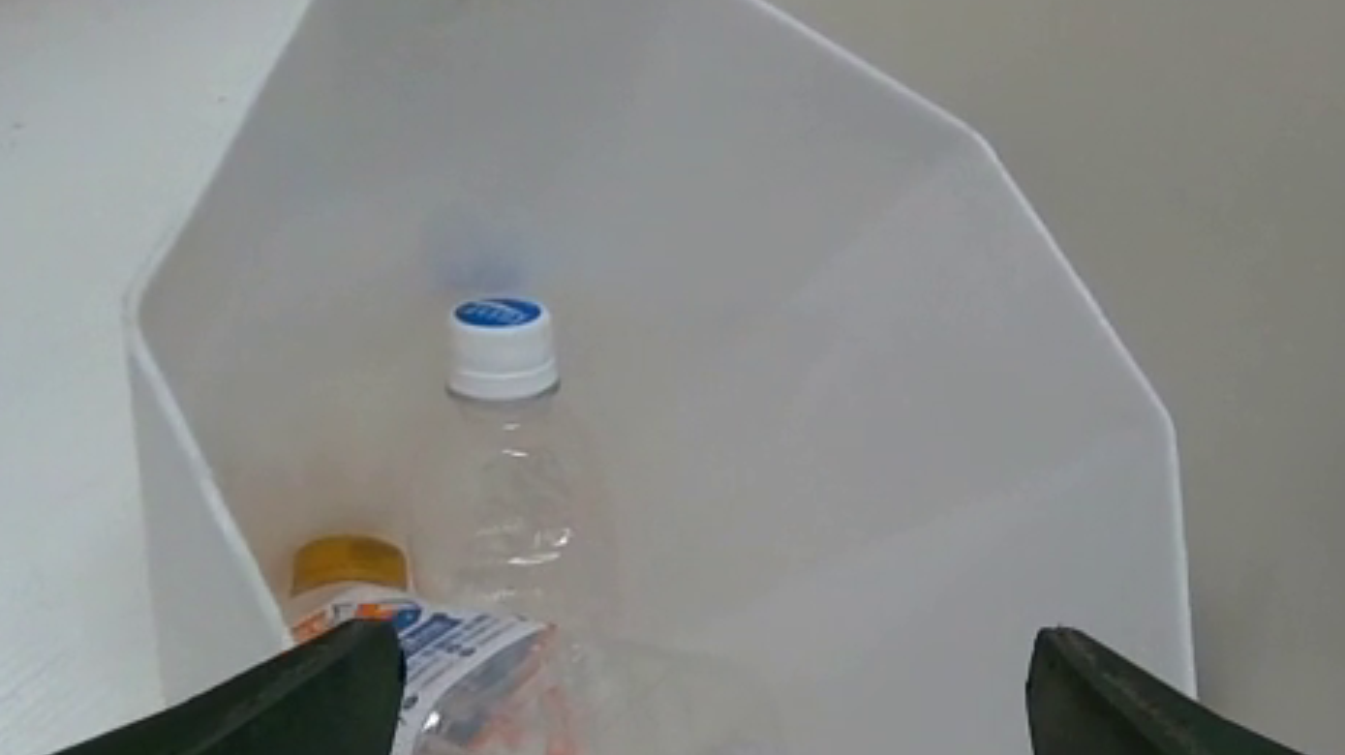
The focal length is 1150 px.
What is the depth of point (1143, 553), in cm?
26.1
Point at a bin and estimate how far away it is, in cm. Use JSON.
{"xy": [890, 451], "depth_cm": 33.0}
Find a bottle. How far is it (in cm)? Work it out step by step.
Position in the image: (509, 509)
Edges: (425, 463), (594, 463)
Size in the image = 594 − 425 = 169 px
Actual size ≈ 5.2 cm
Depth = focal length × actual size ÷ size in the image = 1150 × 5.2 ÷ 169 = 35.4 cm
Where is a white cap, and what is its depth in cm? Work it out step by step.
Position in the image: (501, 338)
Edges: (451, 348), (553, 348)
Size in the image = 553 − 451 = 102 px
Actual size ≈ 2.9 cm
Depth = focal length × actual size ÷ size in the image = 1150 × 2.9 ÷ 102 = 32.7 cm
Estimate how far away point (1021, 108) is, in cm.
51.7
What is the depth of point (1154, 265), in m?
0.532
